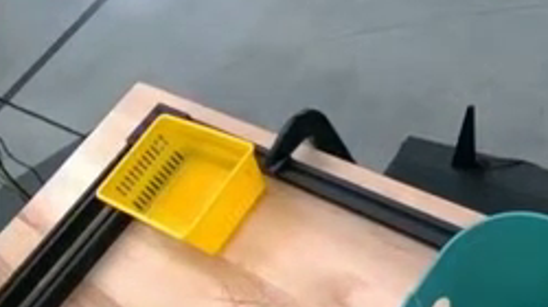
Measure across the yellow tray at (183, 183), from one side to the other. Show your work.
True size ≈ 12.1 cm
Opposite edges: (160, 230), (211, 128)
Size in pixels = √((211 - 160)² + (230 - 128)²) = 114 px
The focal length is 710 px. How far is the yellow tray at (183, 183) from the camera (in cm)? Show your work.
Distance from the camera = focal length × true size / size in pixels = 710 × 12.1 / 114 = 75.4 cm
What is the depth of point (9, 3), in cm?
336.1
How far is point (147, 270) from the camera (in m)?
0.723
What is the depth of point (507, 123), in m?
1.820
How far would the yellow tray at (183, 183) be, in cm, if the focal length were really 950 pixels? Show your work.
Distance from the camera = focal length × true size / size in pixels = 950 × 12.1 / 114 = 100.8 cm
